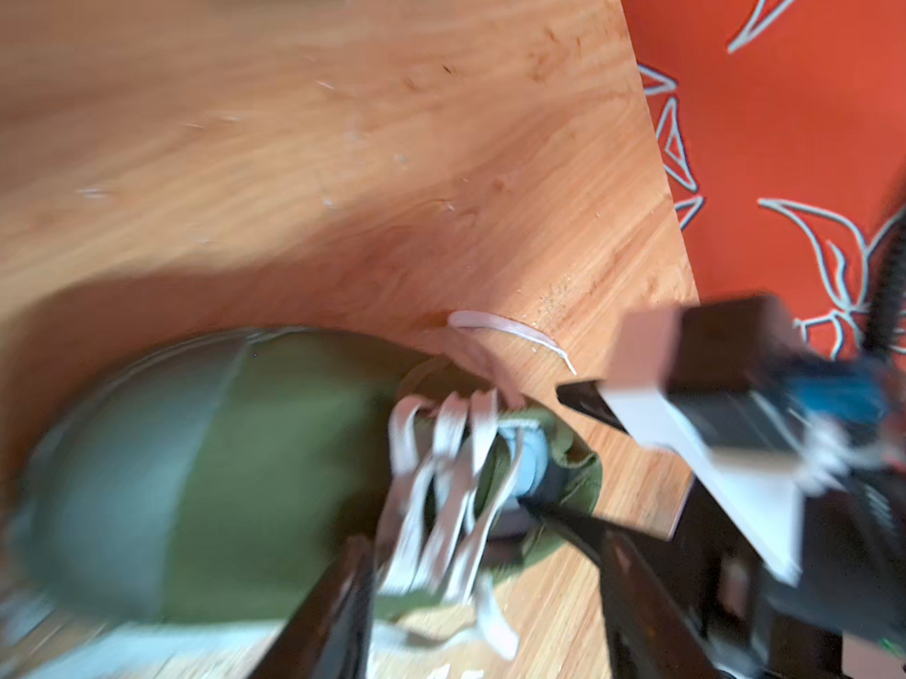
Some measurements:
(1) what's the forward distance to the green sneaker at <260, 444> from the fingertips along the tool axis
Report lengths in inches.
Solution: 2.4 inches
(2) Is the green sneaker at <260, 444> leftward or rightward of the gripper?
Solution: left
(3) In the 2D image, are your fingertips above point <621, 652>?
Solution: yes
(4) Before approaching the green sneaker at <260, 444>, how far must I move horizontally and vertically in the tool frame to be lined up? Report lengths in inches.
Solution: left: 3.1 inches; down: 1.1 inches
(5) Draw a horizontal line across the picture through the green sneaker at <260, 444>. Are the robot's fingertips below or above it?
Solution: below
